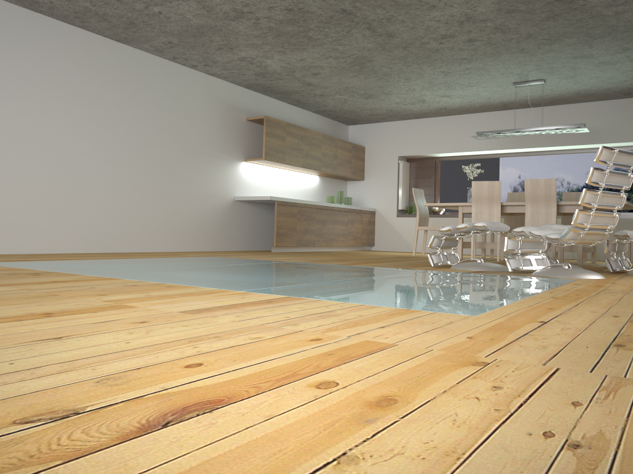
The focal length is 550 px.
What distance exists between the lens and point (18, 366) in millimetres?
1084

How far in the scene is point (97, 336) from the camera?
4.62ft

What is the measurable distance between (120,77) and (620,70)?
20.1 ft

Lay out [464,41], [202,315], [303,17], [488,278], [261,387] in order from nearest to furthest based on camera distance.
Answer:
[261,387] → [202,315] → [488,278] → [303,17] → [464,41]

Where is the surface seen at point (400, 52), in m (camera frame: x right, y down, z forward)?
(0.99, -1.98, 6.46)

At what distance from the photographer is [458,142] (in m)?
9.61

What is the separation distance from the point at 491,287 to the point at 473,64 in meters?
4.47

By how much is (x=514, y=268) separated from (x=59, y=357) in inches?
158

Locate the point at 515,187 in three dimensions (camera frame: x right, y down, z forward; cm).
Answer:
(344, -57, 947)

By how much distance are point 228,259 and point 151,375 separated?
4489 mm

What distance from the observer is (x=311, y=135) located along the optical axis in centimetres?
906

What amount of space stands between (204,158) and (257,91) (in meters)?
1.55

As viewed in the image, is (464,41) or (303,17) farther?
(464,41)

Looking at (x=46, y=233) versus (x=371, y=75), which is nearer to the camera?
(x=46, y=233)

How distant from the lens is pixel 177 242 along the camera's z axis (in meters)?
7.15

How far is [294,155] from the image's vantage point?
8.67 meters

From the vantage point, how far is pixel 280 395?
3.07 ft

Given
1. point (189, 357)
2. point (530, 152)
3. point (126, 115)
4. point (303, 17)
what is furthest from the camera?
point (530, 152)

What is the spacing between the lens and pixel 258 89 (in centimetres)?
828

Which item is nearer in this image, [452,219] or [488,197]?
[488,197]

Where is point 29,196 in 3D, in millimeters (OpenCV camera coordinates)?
(-2883, -242, 5514)

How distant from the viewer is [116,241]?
6370 millimetres

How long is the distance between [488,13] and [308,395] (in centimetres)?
517
